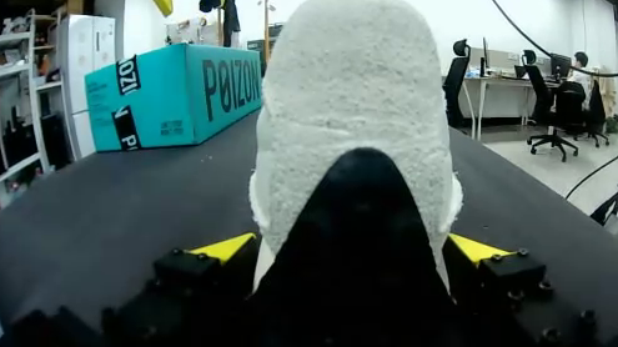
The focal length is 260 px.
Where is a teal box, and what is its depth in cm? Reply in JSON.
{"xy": [180, 94], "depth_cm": 33.0}
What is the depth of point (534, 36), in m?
2.881
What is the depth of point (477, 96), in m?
2.963
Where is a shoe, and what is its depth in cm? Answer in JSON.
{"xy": [353, 105], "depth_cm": 6.9}
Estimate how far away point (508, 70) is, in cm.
304.5
